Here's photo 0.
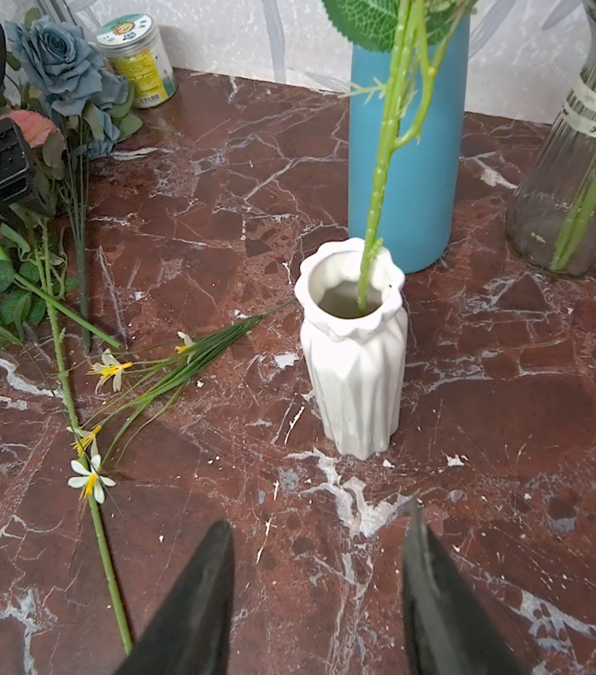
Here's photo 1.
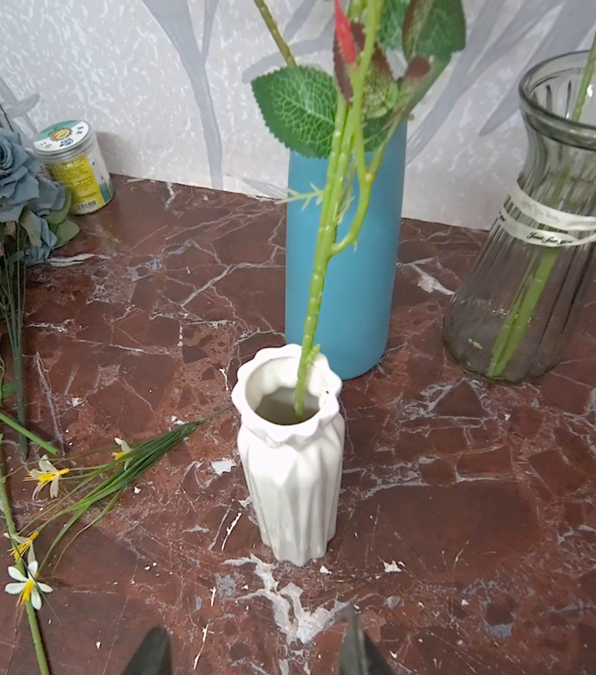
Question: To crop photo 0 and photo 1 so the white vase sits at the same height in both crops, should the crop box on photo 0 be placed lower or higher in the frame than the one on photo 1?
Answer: higher

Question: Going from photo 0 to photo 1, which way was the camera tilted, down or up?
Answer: up

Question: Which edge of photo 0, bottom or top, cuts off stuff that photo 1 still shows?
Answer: top

